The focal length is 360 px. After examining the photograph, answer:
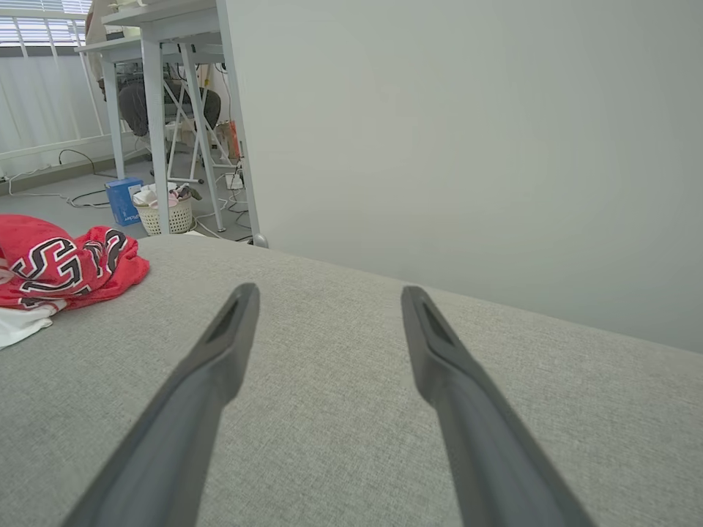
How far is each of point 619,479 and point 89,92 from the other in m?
3.469

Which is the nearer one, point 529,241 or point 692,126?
point 692,126

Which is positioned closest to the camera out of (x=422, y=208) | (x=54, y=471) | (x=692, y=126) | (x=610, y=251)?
(x=54, y=471)

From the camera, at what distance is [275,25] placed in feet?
1.897

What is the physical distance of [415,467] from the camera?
0.662 ft

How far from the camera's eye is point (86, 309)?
1.135 ft

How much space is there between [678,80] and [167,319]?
559 mm

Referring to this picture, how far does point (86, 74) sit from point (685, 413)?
11.416 feet

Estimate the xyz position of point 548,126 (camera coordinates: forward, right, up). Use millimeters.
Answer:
(449, 235, 165)

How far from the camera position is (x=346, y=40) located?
0.530 m

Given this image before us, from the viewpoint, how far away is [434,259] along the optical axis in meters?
0.609

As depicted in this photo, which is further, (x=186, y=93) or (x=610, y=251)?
(x=186, y=93)

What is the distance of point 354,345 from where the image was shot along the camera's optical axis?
0.964ft

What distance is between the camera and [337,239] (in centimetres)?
70.3

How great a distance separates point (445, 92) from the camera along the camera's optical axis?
49.2cm

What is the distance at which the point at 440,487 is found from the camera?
0.192 metres

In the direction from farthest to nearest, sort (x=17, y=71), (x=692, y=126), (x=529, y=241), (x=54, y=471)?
(x=17, y=71)
(x=529, y=241)
(x=692, y=126)
(x=54, y=471)

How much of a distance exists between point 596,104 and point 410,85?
0.224m

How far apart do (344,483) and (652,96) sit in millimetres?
475

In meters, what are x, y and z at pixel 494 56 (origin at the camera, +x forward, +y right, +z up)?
(0.447, 0.173, 0.251)

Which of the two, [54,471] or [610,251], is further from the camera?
[610,251]

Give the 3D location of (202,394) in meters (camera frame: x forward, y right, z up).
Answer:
(0.071, -0.030, -0.027)

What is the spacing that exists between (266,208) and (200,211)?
1.080m
